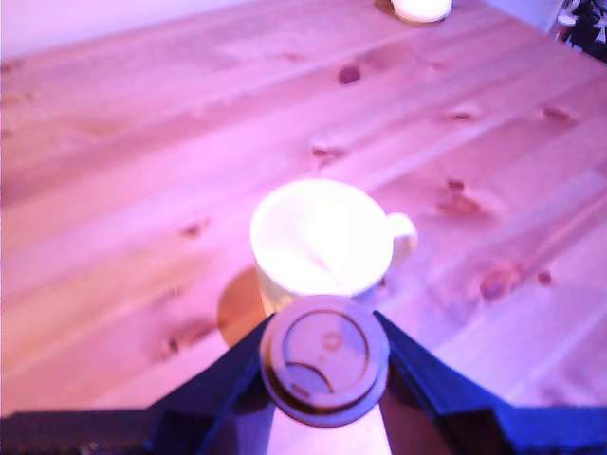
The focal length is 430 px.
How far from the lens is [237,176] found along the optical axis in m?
0.387

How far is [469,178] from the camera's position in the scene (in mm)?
403

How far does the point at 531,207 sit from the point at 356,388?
355 millimetres

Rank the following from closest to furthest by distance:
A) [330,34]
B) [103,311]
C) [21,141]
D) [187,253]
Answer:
[103,311]
[187,253]
[21,141]
[330,34]

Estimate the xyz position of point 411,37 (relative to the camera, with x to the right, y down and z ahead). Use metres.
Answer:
(0.137, -0.255, 0.564)

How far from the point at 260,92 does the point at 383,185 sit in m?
0.181

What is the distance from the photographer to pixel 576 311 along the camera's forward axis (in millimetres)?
320

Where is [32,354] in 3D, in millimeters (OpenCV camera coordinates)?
(-176, 80, 276)

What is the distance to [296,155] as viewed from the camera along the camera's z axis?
0.409 metres

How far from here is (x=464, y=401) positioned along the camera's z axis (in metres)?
0.077

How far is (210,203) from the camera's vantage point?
365 millimetres

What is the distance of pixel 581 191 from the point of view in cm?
40.0

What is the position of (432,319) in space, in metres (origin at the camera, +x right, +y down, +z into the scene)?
(0.090, 0.064, 0.308)

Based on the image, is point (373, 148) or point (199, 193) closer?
point (199, 193)

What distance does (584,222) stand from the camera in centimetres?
37.7

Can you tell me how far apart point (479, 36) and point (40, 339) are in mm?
603

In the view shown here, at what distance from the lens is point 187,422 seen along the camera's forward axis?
61 millimetres

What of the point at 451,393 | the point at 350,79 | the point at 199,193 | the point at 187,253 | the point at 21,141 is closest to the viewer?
the point at 451,393

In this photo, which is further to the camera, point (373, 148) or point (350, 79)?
point (350, 79)

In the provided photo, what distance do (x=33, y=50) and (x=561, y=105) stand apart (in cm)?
60.4

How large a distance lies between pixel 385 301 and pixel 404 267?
0.036 metres

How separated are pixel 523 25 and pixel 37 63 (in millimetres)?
627

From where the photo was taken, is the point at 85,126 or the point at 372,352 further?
the point at 85,126
